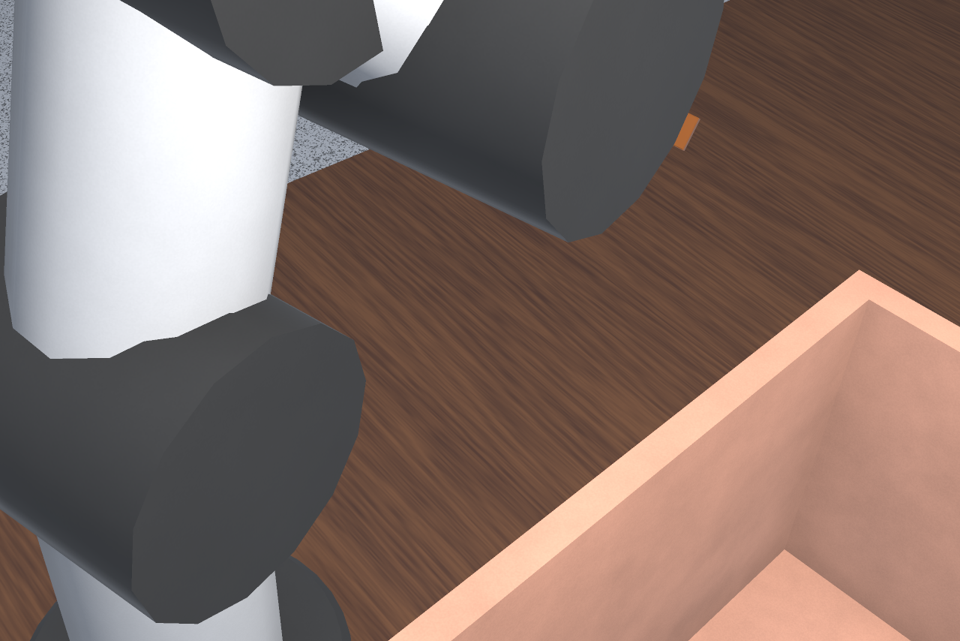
**Does the point at column 892, row 495 appear deeper in the image than the point at column 517, row 633?**
yep

**Does the point at column 639, row 594 appear deeper in the image than the point at column 340, row 37?**
yep

**Does the point at column 137, row 350 appear deeper in the image than the point at column 927, row 260?**
nope

**I'm checking: the point at column 955, row 616 further than 100 cm from the camera?**
nope

**Please determine how far apart the point at column 137, row 350 and the point at column 517, row 633 are.**
15.9 cm or so.

